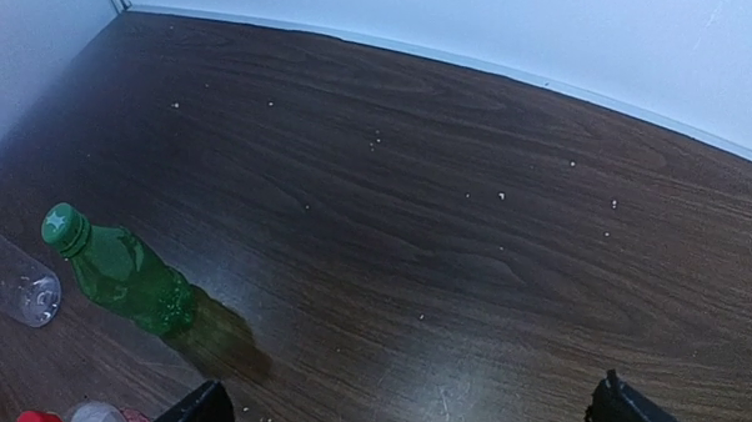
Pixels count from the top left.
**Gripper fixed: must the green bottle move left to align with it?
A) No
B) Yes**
A

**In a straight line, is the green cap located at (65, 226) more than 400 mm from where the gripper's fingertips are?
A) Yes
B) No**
B

